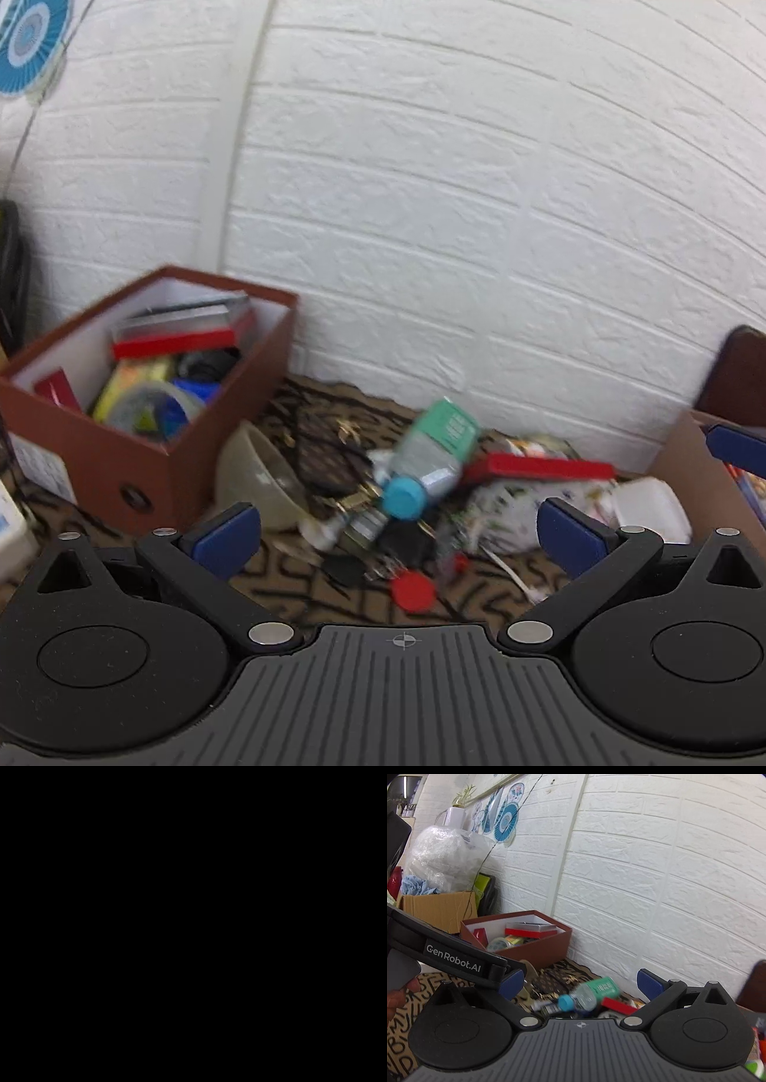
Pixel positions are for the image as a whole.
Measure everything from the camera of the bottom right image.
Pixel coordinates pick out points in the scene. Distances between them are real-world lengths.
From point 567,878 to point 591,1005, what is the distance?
1.280ft

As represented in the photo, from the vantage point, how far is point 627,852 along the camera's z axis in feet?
1.435

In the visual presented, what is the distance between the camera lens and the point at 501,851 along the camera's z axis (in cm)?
76.2

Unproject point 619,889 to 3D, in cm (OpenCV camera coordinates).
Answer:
(10.3, -10.0, 46.6)

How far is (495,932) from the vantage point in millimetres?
507

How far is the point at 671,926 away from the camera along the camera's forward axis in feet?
1.313

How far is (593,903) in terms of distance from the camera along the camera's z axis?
0.518m

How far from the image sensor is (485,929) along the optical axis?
472 millimetres

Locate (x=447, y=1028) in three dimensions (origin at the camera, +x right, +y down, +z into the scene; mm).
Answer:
(-47, 35, 40)

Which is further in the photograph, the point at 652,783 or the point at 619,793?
the point at 619,793

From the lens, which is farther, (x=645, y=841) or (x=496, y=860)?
(x=496, y=860)

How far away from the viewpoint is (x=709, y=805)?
28.2 centimetres

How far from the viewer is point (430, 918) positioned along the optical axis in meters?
0.471

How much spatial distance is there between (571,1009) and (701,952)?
1.093ft

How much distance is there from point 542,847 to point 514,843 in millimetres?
205

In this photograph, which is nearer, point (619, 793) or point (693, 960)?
point (693, 960)

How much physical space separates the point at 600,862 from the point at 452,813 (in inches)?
48.81
